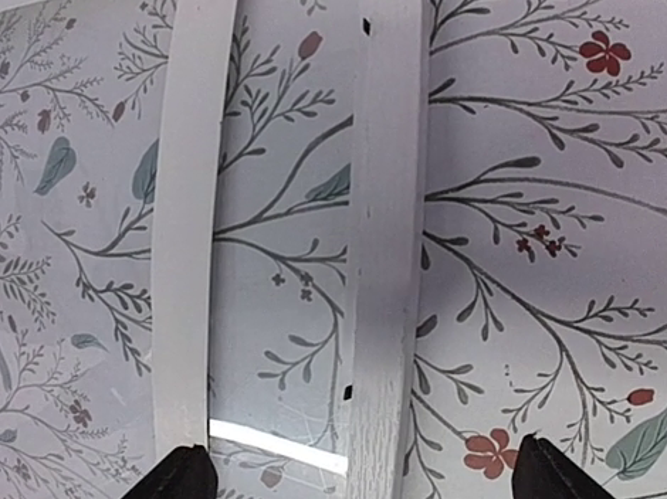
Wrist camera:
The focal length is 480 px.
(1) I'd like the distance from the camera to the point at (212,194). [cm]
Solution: Close to 16.3 cm.
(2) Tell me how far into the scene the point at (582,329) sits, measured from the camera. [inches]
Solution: Around 5.0 in.
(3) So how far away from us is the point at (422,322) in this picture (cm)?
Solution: The depth is 14.2 cm.
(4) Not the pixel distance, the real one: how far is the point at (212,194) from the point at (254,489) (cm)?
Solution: 11.1 cm
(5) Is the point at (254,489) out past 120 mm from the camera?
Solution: yep
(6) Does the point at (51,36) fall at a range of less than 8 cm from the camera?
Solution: nope
